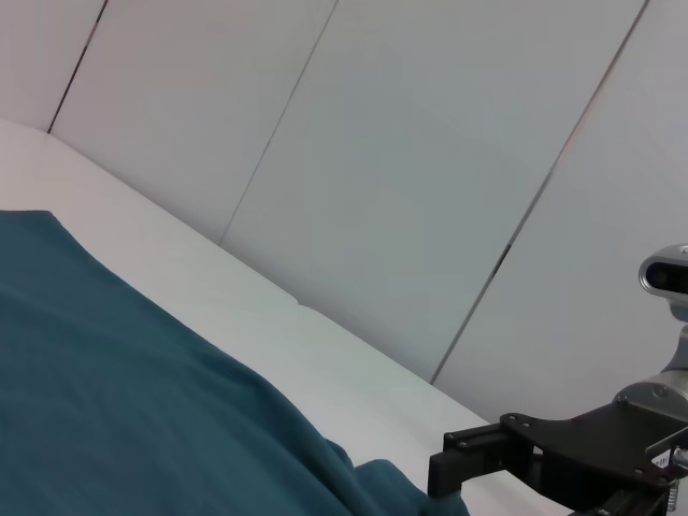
Question: Where along the depth axis is the panelled wall seen at (409, 161), counting from the camera, in millimeters?
Answer: 884 mm.

Question: How far off is the point at (203, 354) from whoever took this picture, in millimeters?
Answer: 527 mm.

Question: distance from camera to the point at (670, 232), in millimeters?
Answer: 752 mm.

